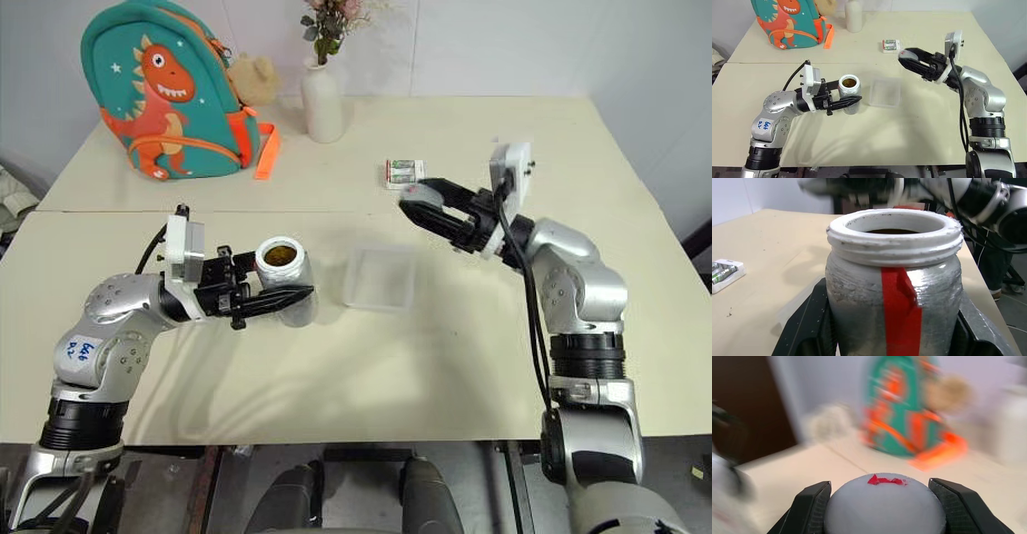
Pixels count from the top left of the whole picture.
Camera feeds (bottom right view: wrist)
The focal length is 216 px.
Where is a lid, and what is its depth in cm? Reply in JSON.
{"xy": [884, 522], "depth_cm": 7.5}
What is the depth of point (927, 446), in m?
0.489
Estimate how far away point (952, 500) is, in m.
0.077
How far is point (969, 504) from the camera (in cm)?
6.9
